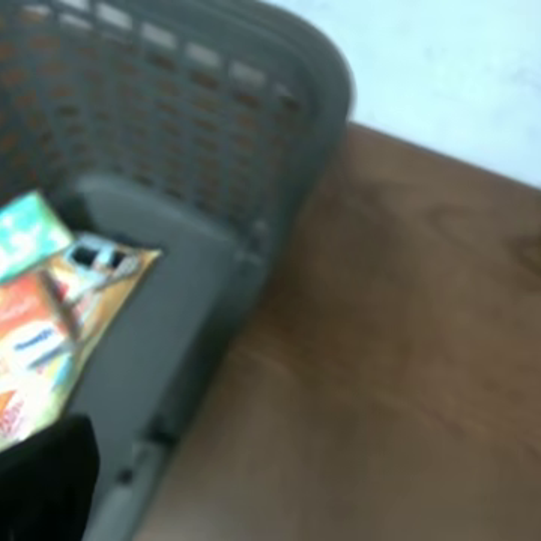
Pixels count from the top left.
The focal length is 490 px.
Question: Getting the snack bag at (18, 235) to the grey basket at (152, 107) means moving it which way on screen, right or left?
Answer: Right.

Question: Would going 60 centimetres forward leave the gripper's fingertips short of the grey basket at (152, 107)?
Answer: No.

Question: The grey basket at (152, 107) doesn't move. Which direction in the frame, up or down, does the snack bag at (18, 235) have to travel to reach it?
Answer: Up.

